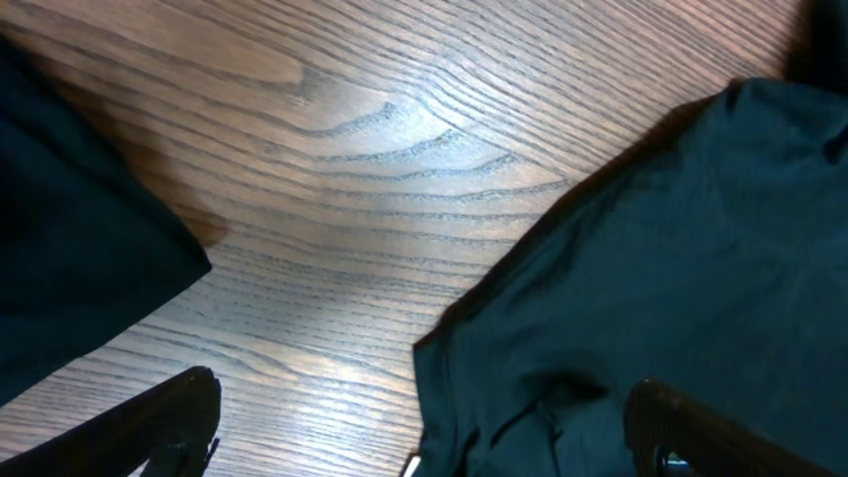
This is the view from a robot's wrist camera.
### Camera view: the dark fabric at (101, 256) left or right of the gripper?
Left.

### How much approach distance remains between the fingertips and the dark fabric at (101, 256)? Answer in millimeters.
About 65 millimeters.

